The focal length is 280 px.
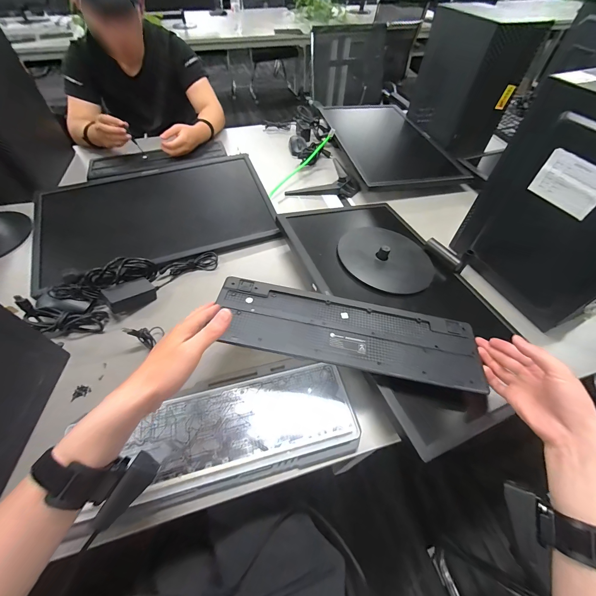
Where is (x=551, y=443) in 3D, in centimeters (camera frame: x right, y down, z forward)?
(29.8, 17.1, 32.9)

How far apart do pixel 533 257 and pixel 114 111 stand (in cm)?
143.8

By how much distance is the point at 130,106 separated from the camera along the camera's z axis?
108.7cm

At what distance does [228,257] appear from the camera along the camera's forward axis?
0.67m

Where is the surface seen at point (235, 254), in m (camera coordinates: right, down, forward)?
(-0.151, -0.104, 0.672)

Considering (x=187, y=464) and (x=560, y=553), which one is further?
(x=187, y=464)

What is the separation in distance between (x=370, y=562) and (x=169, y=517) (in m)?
0.87

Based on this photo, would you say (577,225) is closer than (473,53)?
Yes

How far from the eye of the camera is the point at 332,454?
16.58 inches

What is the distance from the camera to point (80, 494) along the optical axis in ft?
0.85

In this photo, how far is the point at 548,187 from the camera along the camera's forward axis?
0.47m

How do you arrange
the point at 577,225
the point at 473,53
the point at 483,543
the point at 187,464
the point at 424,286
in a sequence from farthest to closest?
the point at 483,543, the point at 473,53, the point at 424,286, the point at 577,225, the point at 187,464

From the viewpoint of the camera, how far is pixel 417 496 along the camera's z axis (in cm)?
100.4

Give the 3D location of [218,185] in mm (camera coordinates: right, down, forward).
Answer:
(-221, -312, 777)

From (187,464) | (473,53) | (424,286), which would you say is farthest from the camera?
(473,53)

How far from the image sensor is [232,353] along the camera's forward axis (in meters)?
0.50

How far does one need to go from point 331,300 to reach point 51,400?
1.613 feet

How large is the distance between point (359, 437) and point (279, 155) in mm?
1081

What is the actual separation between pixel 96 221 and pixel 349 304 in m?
0.63

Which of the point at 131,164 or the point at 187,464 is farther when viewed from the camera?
the point at 131,164

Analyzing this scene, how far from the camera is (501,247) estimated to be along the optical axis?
56.6 cm

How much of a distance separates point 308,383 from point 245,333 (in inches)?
5.66

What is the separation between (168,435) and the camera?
420 millimetres
